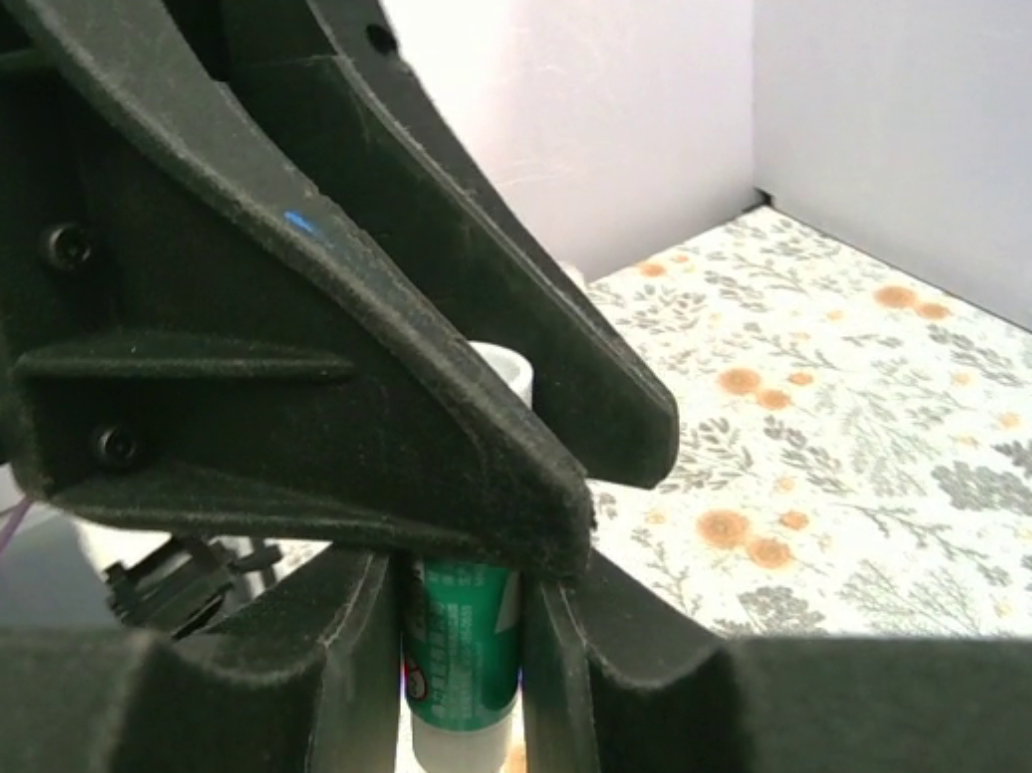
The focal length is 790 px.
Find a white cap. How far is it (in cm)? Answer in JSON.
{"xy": [453, 756], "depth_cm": 12.4}
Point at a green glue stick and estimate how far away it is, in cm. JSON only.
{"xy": [461, 606], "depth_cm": 11.0}
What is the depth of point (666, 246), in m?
1.013
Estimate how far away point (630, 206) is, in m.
0.953
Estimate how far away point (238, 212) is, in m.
0.089
